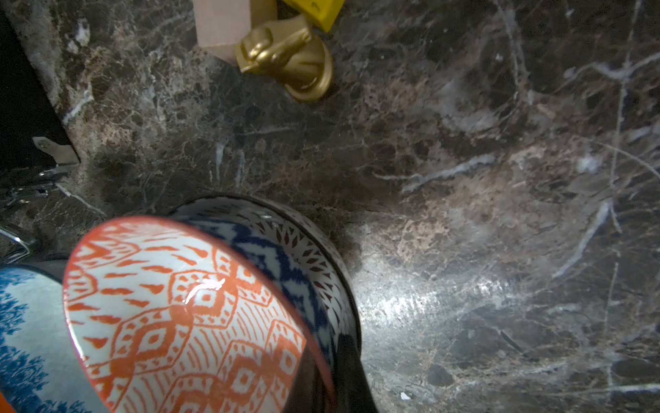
1. What's the actual width across the gold chess knight at x=280, y=50? (in centimetres) Return JSON.
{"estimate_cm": 2.7}
2. Which is further off, the yellow block at x=319, y=14 or the gold chess knight at x=280, y=50? Return JSON.
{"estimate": "yellow block"}
3. i need the depth for the tan block at x=225, y=19
(in centimetres) Return JSON.
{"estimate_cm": 10.8}
